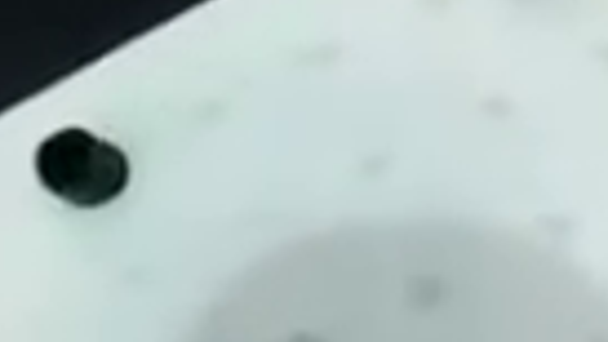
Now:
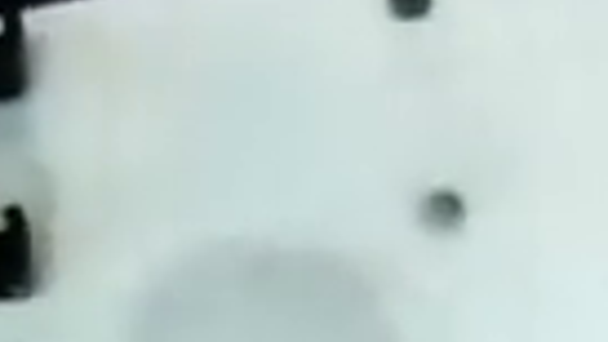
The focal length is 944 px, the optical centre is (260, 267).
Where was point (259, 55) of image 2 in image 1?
out of view
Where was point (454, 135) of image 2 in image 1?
out of view
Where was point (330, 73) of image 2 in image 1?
[5, 322]
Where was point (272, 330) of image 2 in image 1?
out of view
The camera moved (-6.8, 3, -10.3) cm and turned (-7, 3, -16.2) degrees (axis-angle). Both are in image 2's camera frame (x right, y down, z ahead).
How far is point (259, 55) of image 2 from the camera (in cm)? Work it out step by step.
Same point in image 1: out of view, so can't triangulate
Depth ≈ 25.7 cm
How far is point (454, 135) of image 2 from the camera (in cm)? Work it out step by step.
Same point in image 1: out of view, so can't triangulate
Depth ≈ 24.3 cm
